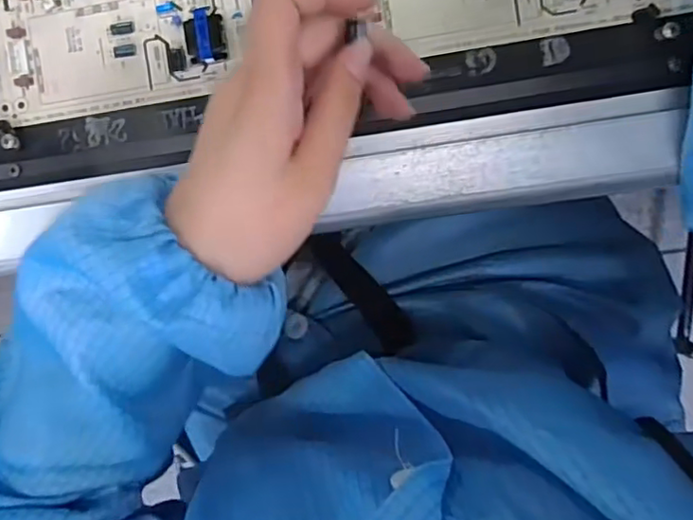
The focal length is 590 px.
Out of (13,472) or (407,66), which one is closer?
(407,66)

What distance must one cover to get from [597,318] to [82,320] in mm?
371

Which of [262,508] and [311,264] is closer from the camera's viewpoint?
[262,508]

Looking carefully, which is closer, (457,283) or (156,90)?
(156,90)

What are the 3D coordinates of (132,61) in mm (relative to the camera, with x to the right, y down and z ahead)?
(-118, -110, 300)

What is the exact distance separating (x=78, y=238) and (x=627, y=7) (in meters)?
0.289

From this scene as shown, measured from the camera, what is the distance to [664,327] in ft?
1.657

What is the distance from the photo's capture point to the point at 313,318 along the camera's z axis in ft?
1.562

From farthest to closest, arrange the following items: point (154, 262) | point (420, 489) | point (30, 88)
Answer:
point (30, 88) > point (420, 489) > point (154, 262)

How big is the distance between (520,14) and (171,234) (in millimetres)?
216

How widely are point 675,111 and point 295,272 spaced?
0.970ft

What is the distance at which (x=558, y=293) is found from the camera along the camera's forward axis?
18.80 inches

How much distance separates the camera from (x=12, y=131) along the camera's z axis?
0.978ft

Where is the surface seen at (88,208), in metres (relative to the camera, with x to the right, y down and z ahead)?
(-0.102, -0.019, 0.218)

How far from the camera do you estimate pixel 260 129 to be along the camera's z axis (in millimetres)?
210

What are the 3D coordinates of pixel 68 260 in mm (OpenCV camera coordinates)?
(-105, 1, 209)

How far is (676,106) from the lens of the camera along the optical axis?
31.6cm

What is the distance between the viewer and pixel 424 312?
466 millimetres

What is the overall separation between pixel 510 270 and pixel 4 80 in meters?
0.377

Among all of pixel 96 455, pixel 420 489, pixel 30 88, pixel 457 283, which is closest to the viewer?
pixel 420 489

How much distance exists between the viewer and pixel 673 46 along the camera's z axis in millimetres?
313

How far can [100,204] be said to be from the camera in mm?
221

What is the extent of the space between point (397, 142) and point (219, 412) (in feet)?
0.879
